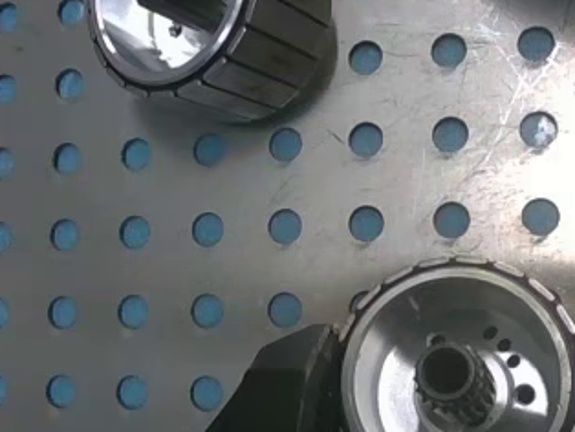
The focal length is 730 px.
- So how far away from us is the spot at 97,233 in this picture? Answer in cm. Return JSON.
- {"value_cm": 14.8}
- What distance separates the spot at 185,158 from the camera? Answer in cm. Return JSON.
- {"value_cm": 14.3}
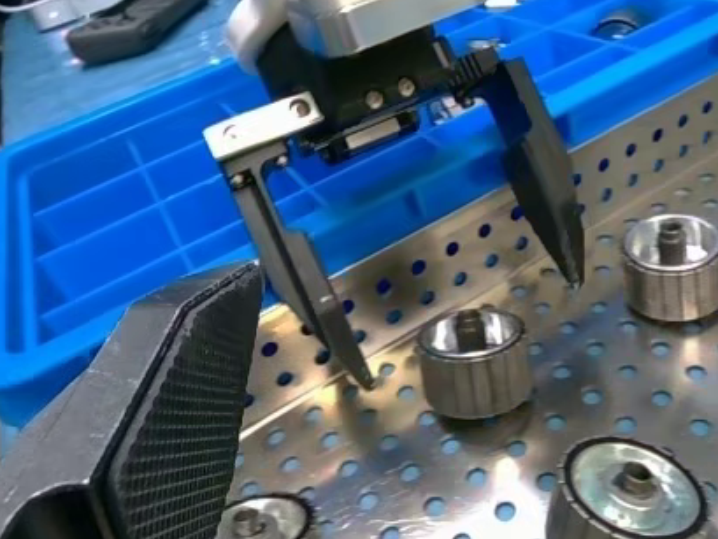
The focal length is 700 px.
- So how far away from us is the spot at 639,85 in this picture? Answer in cm. Return JSON.
- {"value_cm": 25.4}
- What distance separates the spot at 58,144 from the camera? Answer in cm. Return JSON.
- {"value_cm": 37.9}
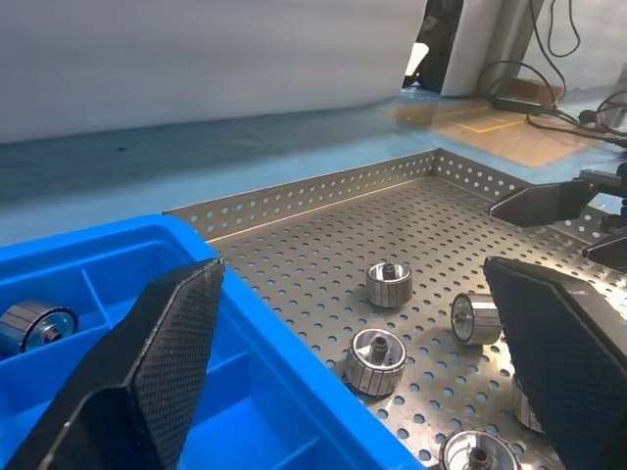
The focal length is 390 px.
- So how far away from us is the spot at 403,202 in this picture? Answer in cm. Return JSON.
- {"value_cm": 46.7}
- What distance separates the spot at 497,130 from the camera? Answer in cm. Return JSON.
- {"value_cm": 80.4}
